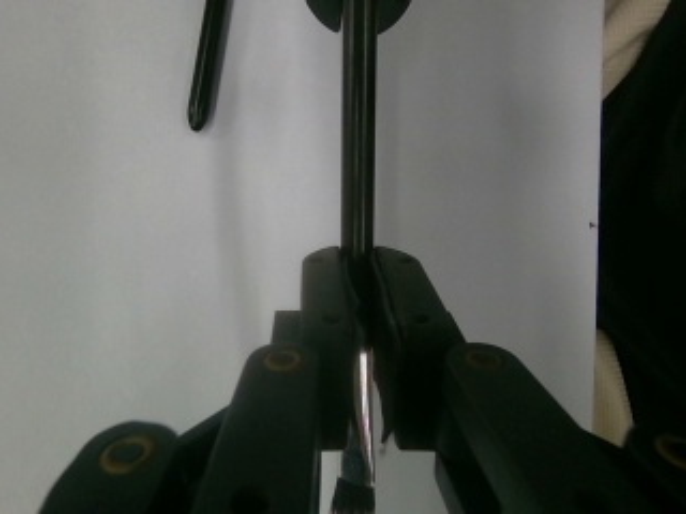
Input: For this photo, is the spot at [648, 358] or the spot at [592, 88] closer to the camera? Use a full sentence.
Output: For the spot at [648, 358] versus the spot at [592, 88], closer to the camera is the spot at [592, 88].
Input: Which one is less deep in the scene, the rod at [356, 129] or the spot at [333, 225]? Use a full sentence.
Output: In this photo, of the rod at [356, 129] and the spot at [333, 225], the one closer to the camera is the rod at [356, 129].
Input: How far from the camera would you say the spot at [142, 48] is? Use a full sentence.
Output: The spot at [142, 48] appears at a camera distance of 6.2 inches.
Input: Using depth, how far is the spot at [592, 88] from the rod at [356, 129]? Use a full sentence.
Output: The 3D distance between the spot at [592, 88] and the rod at [356, 129] comes to 4.7 inches.
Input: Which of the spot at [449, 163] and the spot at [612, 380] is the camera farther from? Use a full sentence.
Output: Depth comparison of the spot at [449, 163] and the spot at [612, 380]: the farther is the spot at [612, 380].
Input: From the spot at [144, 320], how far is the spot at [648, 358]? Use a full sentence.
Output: The Euclidean distance from the spot at [144, 320] to the spot at [648, 358] measures 9.3 inches.
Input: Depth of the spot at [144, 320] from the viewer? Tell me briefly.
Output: The spot at [144, 320] is at a depth of 6.0 inches.
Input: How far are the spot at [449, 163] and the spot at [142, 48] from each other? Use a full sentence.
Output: Measured point to point, the spot at [449, 163] and the spot at [142, 48] are 4.5 inches apart.
